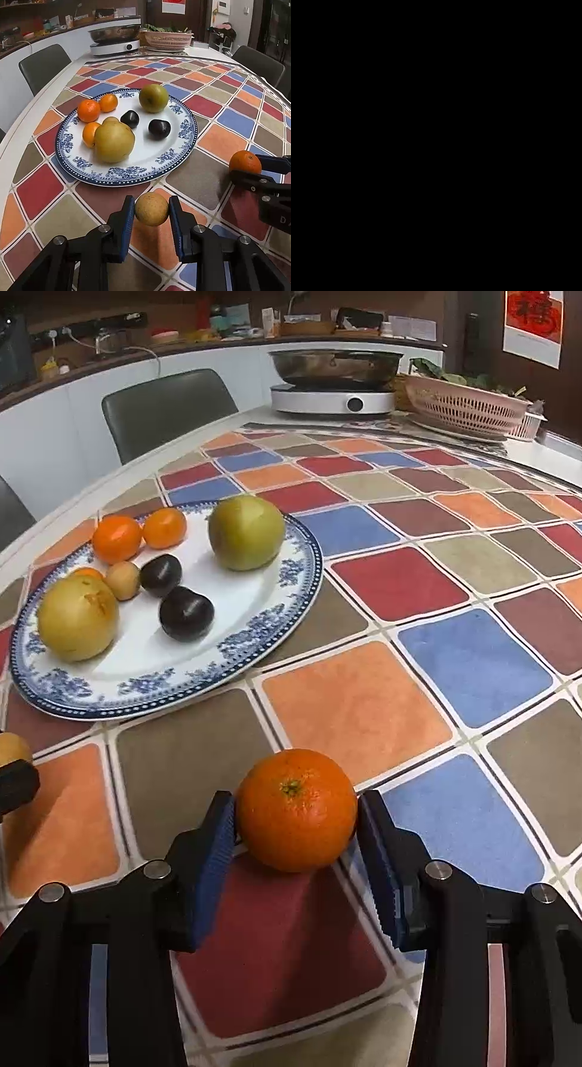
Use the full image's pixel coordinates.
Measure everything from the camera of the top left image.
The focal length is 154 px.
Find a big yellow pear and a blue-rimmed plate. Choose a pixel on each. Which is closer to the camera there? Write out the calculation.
Big yellow pear: at (114, 142), depth ~ 15.9 cm
Blue-rimmed plate: at (179, 156), depth ~ 18.0 cm
Comparison: 15.9 < 18.0
Answer: big yellow pear
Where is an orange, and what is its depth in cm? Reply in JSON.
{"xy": [245, 163], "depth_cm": 14.6}
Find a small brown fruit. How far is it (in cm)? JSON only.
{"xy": [151, 209], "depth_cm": 10.9}
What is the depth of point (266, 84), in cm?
42.2
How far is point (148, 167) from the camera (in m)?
0.173
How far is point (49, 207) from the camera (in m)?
0.150
